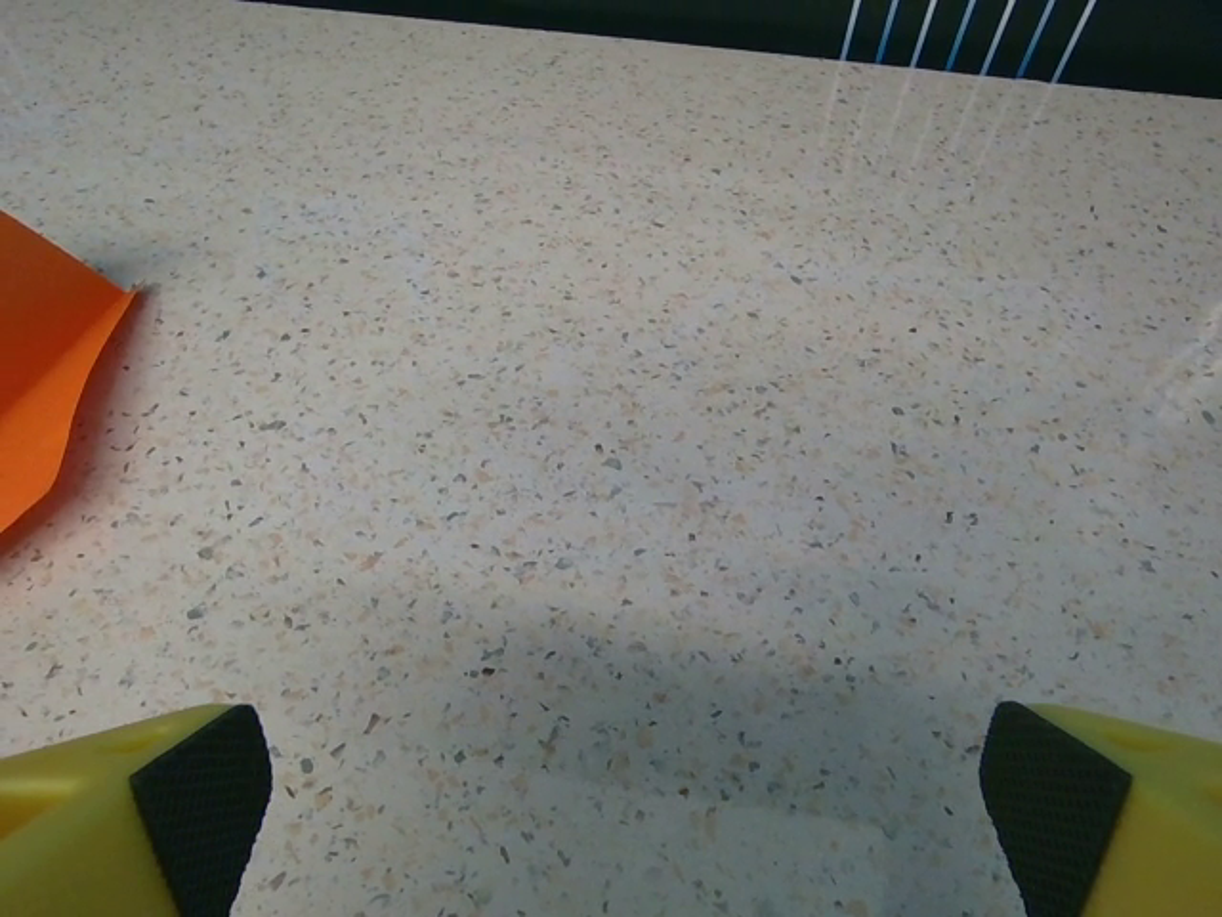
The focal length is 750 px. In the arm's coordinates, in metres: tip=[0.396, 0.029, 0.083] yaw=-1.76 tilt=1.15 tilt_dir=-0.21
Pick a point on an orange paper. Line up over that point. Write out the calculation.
Orange paper: at (62, 310)
Going straight down, the gripper lands at: (609, 872)
Offset right in the picture ≈ -0.170 m
Offset up in the picture ≈ 0.152 m
Picture right, in the arm's axes = (cos(yaw), sin(yaw)) = (cos(-1.76), sin(-1.76)) = (-0.188, -0.982)
Picture up, in the arm's axes = (-sin(yaw), cos(yaw)) = (0.982, -0.188)
Move = offset right × picture right + offset up × picture up = -0.170 × (-0.188, -0.982) + 0.152 × (0.982, -0.188) = (0.181, 0.138) m
Goal = tip + move = (0.396, 0.029) + (0.181, 0.138) = (0.577, 0.167) m
Distance to move = √(0.181² + 0.138²) = 0.228 m
Already lined up (within 0.02 m)? 0.228 ≥ 0.02, so no
